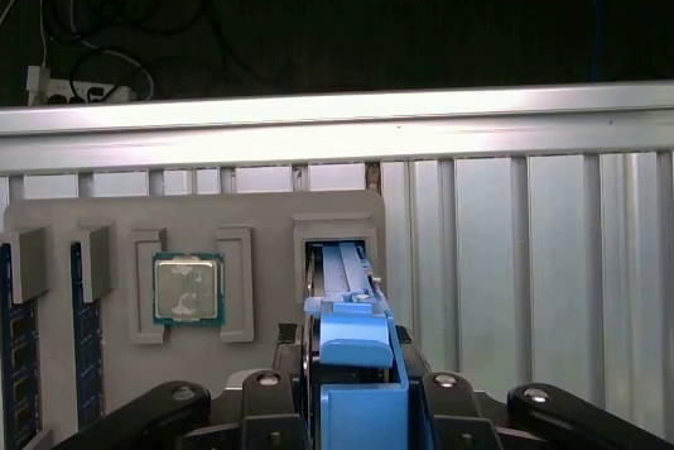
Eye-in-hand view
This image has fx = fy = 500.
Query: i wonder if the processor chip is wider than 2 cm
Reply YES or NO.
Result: YES
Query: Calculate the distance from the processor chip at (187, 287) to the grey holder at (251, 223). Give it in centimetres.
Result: 4.6 cm
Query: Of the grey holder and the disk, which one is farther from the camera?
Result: the grey holder
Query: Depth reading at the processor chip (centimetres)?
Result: 25.6 cm
